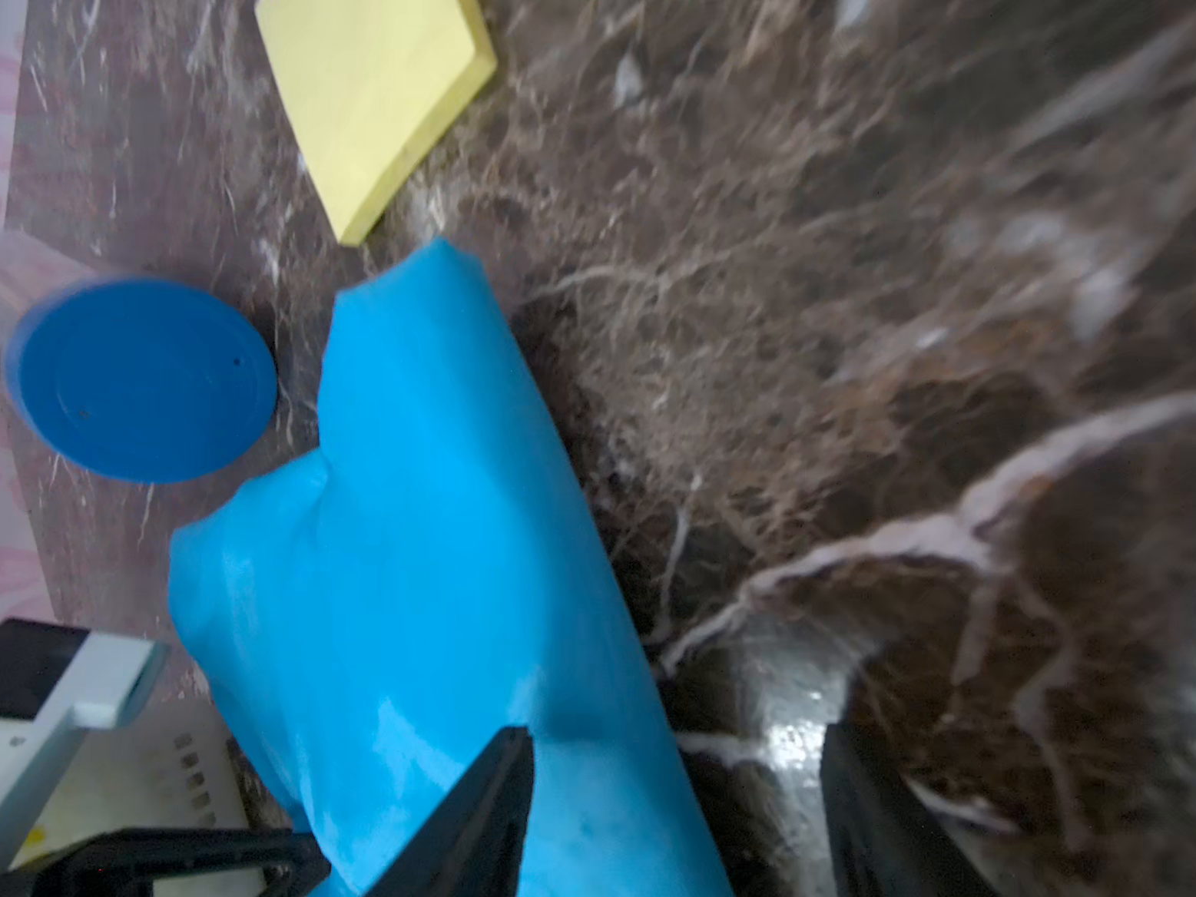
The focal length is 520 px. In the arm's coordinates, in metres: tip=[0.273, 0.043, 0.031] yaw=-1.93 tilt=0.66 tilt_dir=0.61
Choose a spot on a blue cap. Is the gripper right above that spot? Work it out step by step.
Blue cap: pixel (140, 372)
Spot straight below the gripper: (727, 699)
Offset right in the image: about -0.199 m
Offset up in the image: about 0.069 m
Image right, in the arm's axes = (cos(yaw), sin(yaw)) = (cos(-1.93), sin(-1.93)) = (-0.352, -0.936)
Image up, in the arm's axes = (-sin(yaw), cos(yaw)) = (0.936, -0.352)
Move = offset right * image right + offset up * image up = -0.199 * (-0.352, -0.936) + 0.069 * (0.936, -0.352) = (0.135, 0.162) m
Goal = tip + move = (0.273, 0.043) + (0.135, 0.162) = (0.408, 0.205) m
Length of the move = sqrt(0.135^2 + 0.162^2) = 0.211 m
Lined up (within 0.02 m)? 0.211 >= 0.02, so no
